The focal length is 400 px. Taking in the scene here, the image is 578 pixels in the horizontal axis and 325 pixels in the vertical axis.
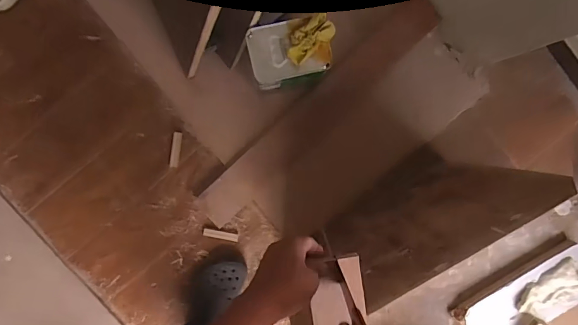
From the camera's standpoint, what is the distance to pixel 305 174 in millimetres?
999

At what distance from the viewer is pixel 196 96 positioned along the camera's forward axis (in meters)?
1.045

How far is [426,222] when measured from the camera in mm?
751

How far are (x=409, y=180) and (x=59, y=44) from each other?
3.146 ft

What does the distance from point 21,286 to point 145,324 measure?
31.6cm

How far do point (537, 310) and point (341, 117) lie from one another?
0.589 meters

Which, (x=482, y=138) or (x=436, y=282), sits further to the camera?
(x=482, y=138)

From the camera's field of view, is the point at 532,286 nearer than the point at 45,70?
Yes

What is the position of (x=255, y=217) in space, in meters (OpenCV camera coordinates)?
(-0.089, 0.145, 1.052)

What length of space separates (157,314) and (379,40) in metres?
0.899

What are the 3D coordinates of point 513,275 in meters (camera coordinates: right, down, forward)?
(0.317, 0.161, 0.568)

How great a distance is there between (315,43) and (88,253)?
0.763m

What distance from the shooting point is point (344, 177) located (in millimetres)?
1011

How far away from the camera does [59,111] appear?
99.1cm

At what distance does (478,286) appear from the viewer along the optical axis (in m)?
0.573

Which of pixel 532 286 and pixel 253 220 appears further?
pixel 253 220

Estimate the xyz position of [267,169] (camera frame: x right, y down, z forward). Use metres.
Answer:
(-0.053, 0.016, 0.981)

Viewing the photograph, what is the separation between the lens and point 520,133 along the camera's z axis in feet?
3.879

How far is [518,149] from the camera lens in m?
1.198

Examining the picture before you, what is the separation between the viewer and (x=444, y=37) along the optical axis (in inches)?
40.43

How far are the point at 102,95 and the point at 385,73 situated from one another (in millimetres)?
704
